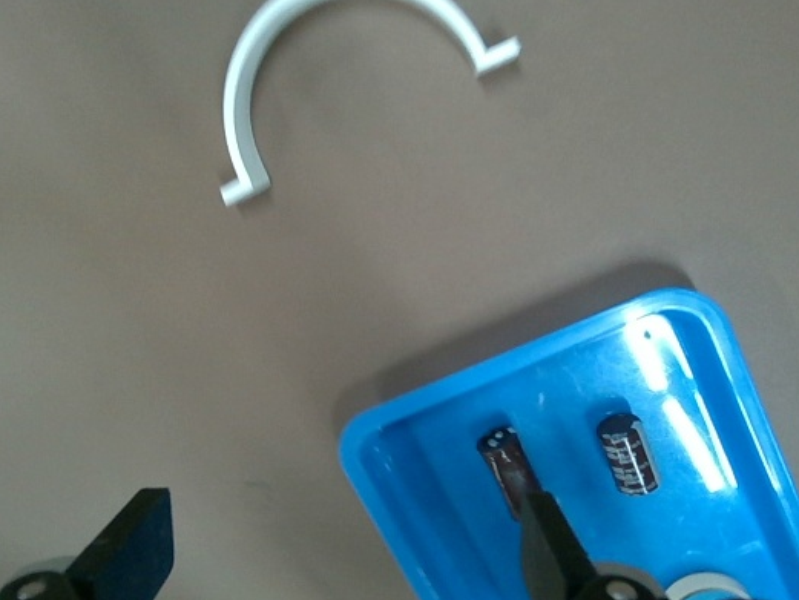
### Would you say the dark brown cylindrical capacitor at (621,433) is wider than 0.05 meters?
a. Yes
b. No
b.

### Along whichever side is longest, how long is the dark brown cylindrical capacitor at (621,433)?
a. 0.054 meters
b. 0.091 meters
a.

